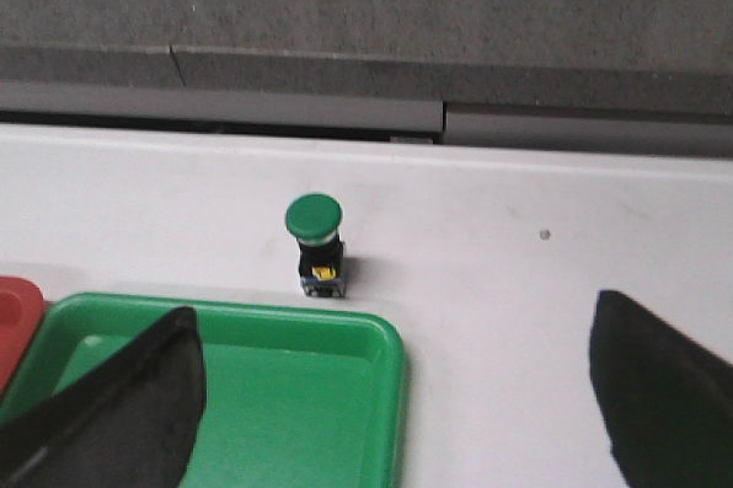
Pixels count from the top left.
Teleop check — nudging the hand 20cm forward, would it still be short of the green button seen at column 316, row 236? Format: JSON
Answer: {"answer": true}
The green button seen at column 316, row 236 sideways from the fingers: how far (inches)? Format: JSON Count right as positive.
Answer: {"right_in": -2}
